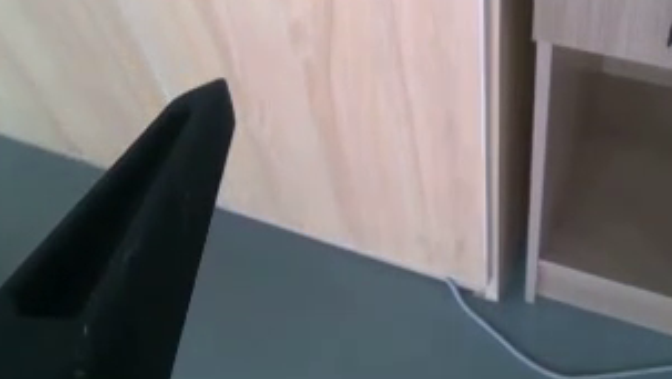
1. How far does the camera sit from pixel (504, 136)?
about 74.7 cm
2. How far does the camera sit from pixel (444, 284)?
about 105.8 cm
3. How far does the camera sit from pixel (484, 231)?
about 86.7 cm
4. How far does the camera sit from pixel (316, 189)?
about 94.7 cm
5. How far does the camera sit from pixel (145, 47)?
about 85.3 cm
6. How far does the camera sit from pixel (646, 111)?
about 102.8 cm
